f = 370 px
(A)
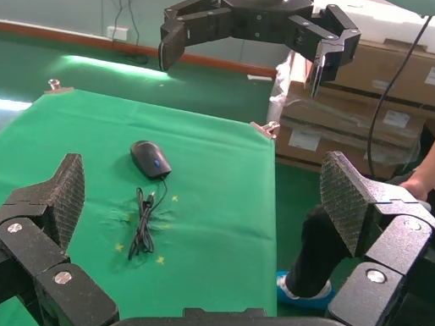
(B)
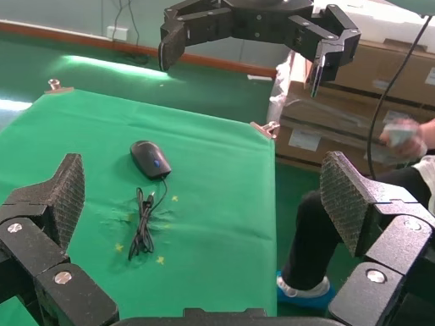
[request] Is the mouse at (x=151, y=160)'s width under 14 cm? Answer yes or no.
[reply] yes
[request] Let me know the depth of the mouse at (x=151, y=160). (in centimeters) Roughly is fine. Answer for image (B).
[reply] 73
